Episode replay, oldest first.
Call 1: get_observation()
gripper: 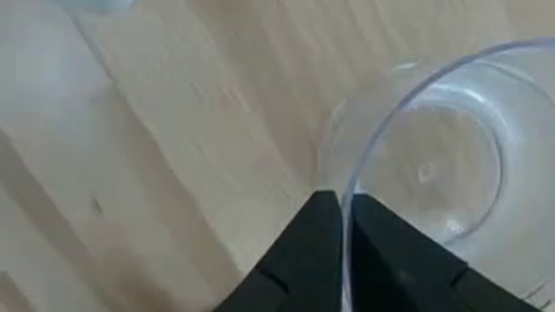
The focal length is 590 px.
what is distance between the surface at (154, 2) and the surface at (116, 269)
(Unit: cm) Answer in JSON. {"value_cm": 20.9}
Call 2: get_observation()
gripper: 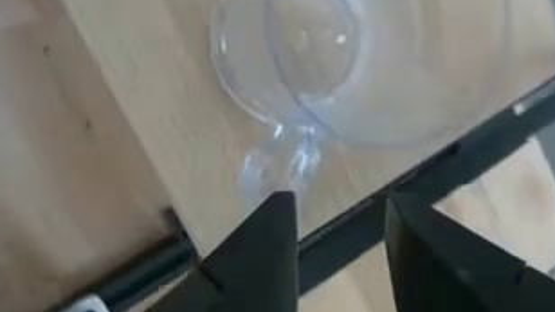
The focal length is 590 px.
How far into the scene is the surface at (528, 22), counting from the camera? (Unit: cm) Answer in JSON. {"value_cm": 26.6}
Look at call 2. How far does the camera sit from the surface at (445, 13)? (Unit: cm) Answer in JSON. {"value_cm": 25.1}
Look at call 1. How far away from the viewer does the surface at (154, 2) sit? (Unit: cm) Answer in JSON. {"value_cm": 17.3}
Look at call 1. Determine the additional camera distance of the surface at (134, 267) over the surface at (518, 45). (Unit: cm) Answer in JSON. {"value_cm": 15.9}
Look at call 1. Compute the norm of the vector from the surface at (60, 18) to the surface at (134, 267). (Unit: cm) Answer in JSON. {"value_cm": 14.3}
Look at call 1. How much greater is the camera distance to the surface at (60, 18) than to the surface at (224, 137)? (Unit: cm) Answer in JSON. {"value_cm": 12.7}
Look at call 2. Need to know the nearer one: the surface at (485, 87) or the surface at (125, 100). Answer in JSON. {"value": "surface at (125, 100)"}
